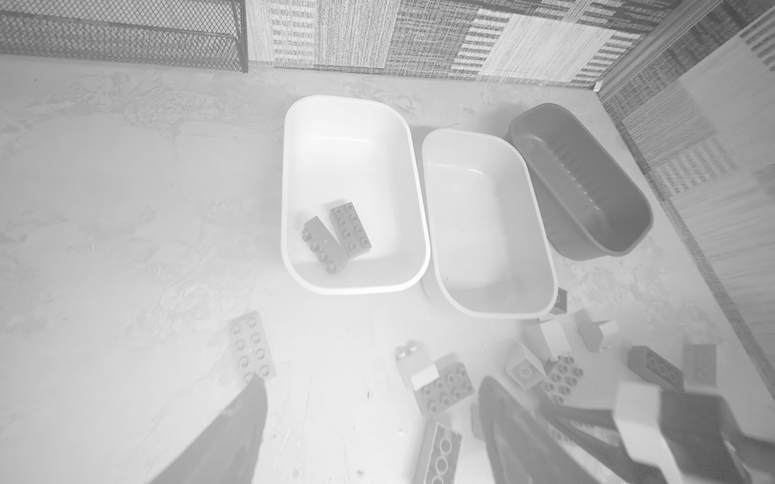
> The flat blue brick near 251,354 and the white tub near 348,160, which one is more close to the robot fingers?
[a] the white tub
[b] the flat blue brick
[b]
